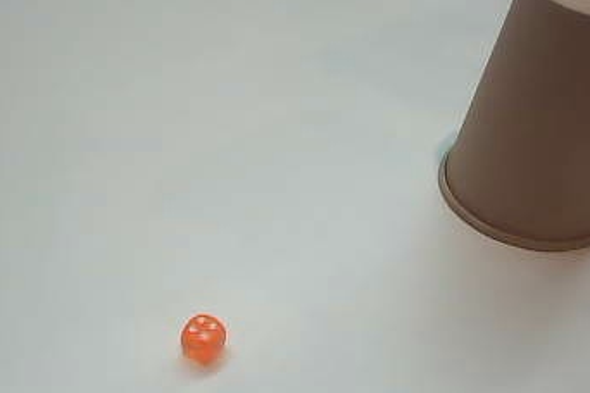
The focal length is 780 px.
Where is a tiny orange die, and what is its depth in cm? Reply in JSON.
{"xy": [204, 338], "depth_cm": 25.5}
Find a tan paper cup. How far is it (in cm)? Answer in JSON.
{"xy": [561, 95], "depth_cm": 26.3}
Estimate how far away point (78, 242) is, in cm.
30.1
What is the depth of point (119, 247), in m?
0.30
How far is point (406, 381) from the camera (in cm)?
25.7
